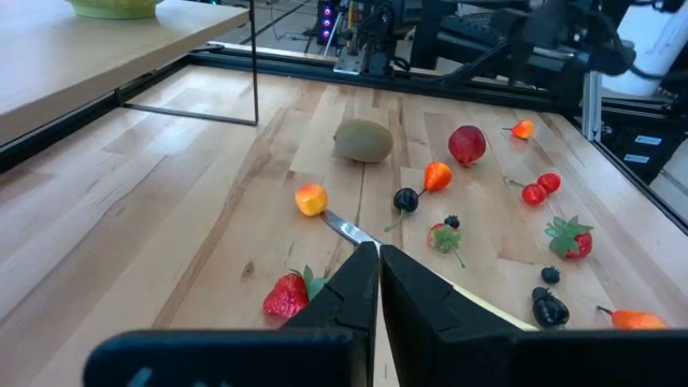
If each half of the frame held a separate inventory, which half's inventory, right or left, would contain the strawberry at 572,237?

right

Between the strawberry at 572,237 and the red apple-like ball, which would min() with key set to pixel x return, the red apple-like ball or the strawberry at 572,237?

the red apple-like ball

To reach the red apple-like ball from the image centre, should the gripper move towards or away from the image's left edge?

away from

